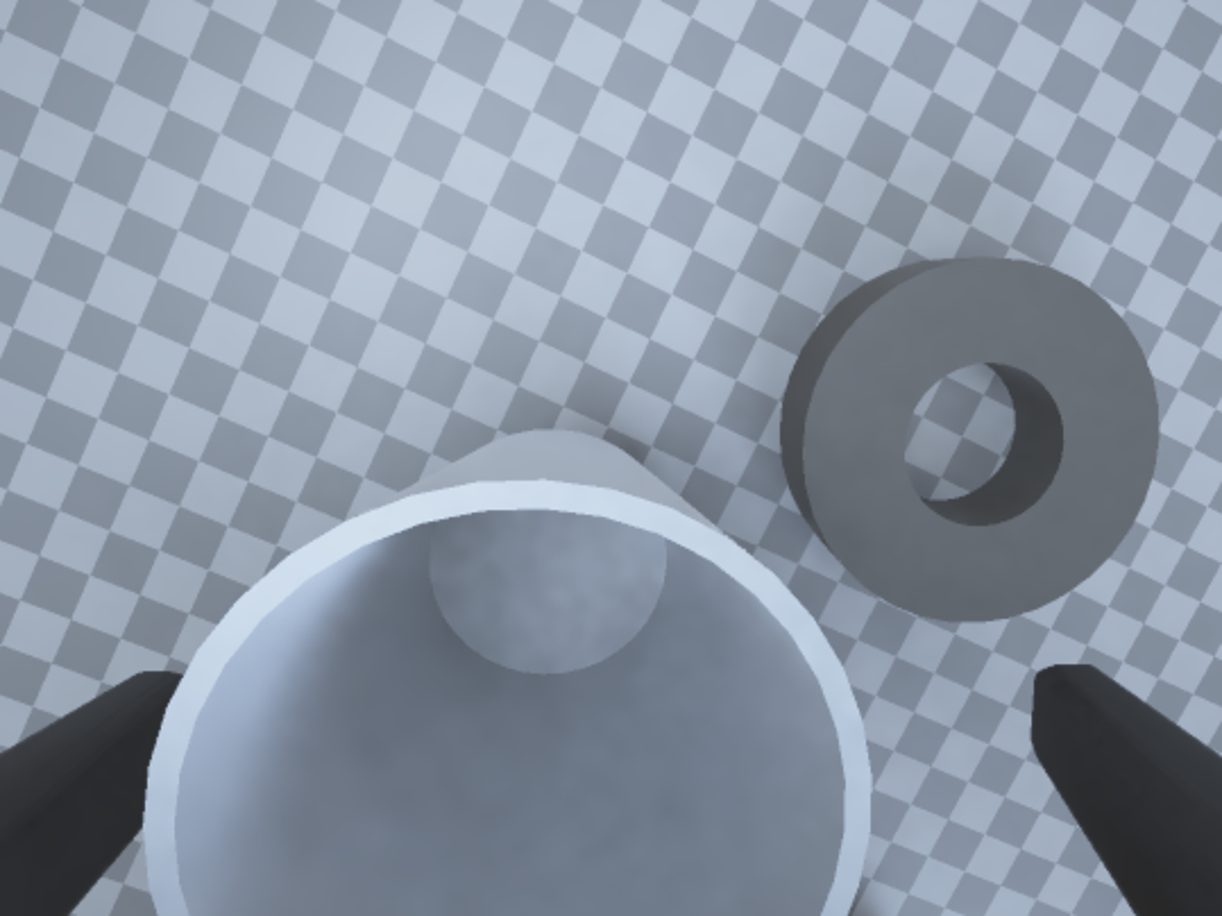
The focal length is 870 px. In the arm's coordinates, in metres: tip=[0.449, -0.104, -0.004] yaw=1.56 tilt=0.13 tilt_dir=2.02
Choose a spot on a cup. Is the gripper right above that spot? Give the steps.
Cup: pixel (513, 722)
Spot straight below the gripper: (600, 548)
Offset right in the image ≈ -0.018 m
Offset up in the image ≈ -0.028 m
Image right, in the arm's axes = (cos(yaw), sin(yaw)) = (cos(1.56), sin(1.56)) = (0.011, 1.000)
Image up, in the arm's axes = (-sin(yaw), cos(yaw)) = (-1.000, 0.011)
Move = offset right × image right + offset up × image up = -0.018 × (0.011, 1.000) + (-0.028) × (-1.000, 0.011) = (0.028, -0.018) m
New position = tip + move = (0.449, -0.104) + (0.028, -0.018) = (0.477, -0.122) m
Length of the move = √(0.028² + (-0.018)²) = 0.033 m
Lined up (within 0.02 m)? 0.033 ≥ 0.02, so no
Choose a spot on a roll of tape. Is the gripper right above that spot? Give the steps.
Roll of tape: pixel (1046, 470)
Spot straight below the gripper: (600, 548)
Offset right in the image ≈ 0.088 m
Offset up in the image ≈ 0.015 m
Image right, in the arm's axes = (cos(yaw), sin(yaw)) = (cos(1.56), sin(1.56)) = (0.011, 1.000)
Image up, in the arm's axes = (-sin(yaw), cos(yaw)) = (-1.000, 0.011)
Move = offset right × image right + offset up × image up = 0.088 × (0.011, 1.000) + 0.015 × (-1.000, 0.011) = (-0.014, 0.088) m
New position = tip + move = (0.449, -0.104) + (-0.014, 0.088) = (0.435, -0.016) m
Length of the move = √((-0.014)² + 0.088²) = 0.089 m
Lined up (within 0.02 m)? 0.089 ≥ 0.02, so no
